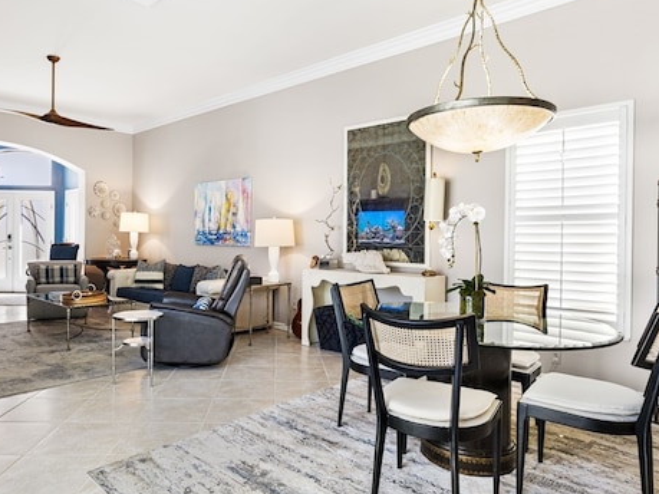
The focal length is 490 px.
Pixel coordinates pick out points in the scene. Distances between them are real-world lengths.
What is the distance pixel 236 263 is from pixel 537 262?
8.63ft

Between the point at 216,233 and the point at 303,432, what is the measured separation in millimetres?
4421

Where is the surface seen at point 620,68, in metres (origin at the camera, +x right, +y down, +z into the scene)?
(2.11, -1.31, 3.80)

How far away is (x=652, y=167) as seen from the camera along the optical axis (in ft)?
12.1

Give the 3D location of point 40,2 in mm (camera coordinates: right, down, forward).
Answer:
(-2417, -2053, 3843)

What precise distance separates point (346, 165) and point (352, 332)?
1895 millimetres

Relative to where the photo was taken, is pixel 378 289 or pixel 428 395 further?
pixel 378 289

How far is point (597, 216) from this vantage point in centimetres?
391

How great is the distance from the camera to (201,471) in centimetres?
247

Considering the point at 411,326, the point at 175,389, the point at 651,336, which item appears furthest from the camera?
the point at 175,389

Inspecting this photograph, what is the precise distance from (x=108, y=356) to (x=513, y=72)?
4472 millimetres

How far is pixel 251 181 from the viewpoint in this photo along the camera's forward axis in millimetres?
6454

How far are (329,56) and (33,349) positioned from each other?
4.39 m

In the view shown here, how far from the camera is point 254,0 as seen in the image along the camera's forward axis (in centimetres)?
396

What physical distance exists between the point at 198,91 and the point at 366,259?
3467mm

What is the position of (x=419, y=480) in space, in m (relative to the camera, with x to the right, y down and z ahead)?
(0.44, 1.16, 2.52)

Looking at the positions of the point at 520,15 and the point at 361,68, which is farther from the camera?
the point at 361,68

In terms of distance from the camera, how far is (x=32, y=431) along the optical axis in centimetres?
284

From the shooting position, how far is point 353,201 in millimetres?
5342

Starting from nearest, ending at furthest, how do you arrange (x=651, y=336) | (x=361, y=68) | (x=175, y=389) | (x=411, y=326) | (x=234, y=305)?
(x=411, y=326), (x=651, y=336), (x=175, y=389), (x=234, y=305), (x=361, y=68)

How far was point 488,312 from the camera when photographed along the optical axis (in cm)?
340

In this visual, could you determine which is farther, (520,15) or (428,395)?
(520,15)

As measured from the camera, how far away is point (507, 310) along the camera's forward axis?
342cm
